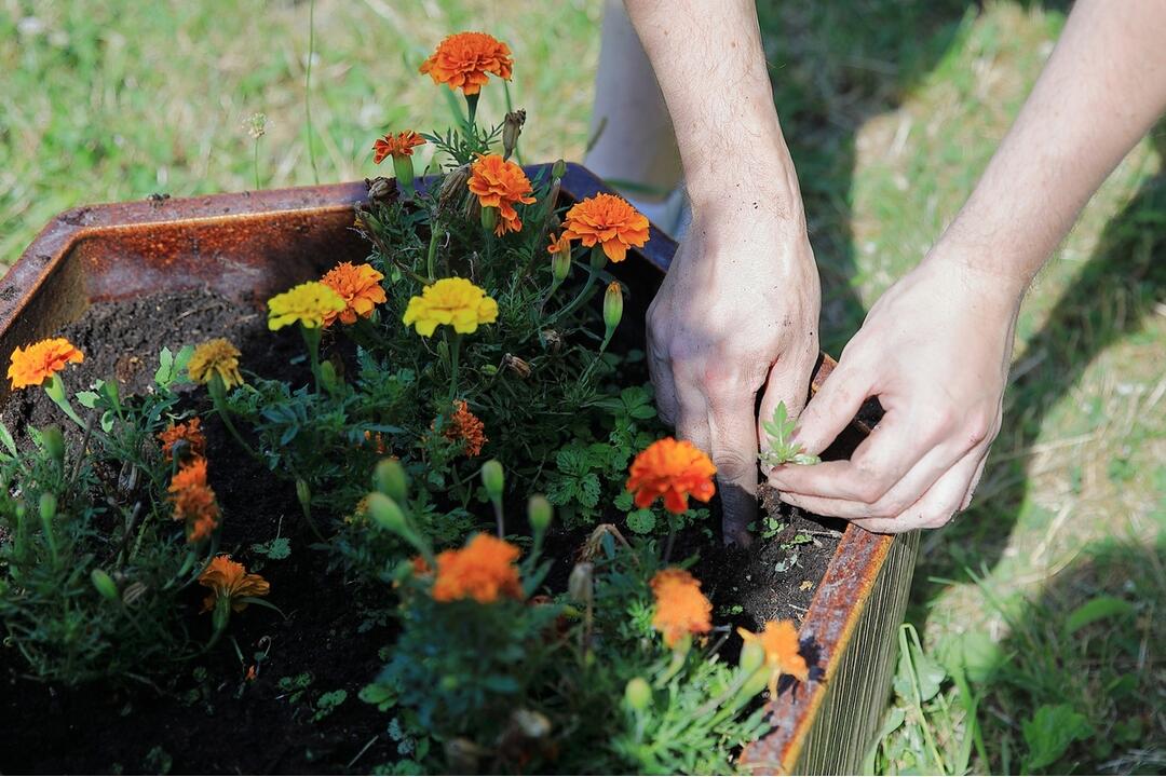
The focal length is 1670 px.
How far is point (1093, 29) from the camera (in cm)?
97.2
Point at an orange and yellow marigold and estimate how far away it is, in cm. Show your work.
Location: (469, 62)
Endpoints: (421, 68), (512, 58)
Size in pixels = √((512 − 421)² + (68 − 58)²) = 92 px
True size ≈ 5.5 cm
Depth = focal length × true size ÷ size in pixels = 1670 × 5.5 ÷ 92 = 99.8 cm
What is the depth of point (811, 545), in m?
1.032
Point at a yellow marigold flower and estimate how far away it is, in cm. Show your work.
Location: (450, 308)
Endpoints: (405, 311), (497, 303)
Size in pixels = √((497 − 405)² + (311 − 303)²) = 92 px
True size ≈ 4.9 cm
Depth = focal length × true size ÷ size in pixels = 1670 × 4.9 ÷ 92 = 88.9 cm
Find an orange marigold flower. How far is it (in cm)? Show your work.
Location: (607, 225)
Endpoints: (567, 216), (647, 234)
Size in pixels = √((647 − 567)² + (234 − 216)²) = 82 px
True size ≈ 4.8 cm
Depth = focal length × true size ÷ size in pixels = 1670 × 4.8 ÷ 82 = 97.8 cm
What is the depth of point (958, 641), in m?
1.260
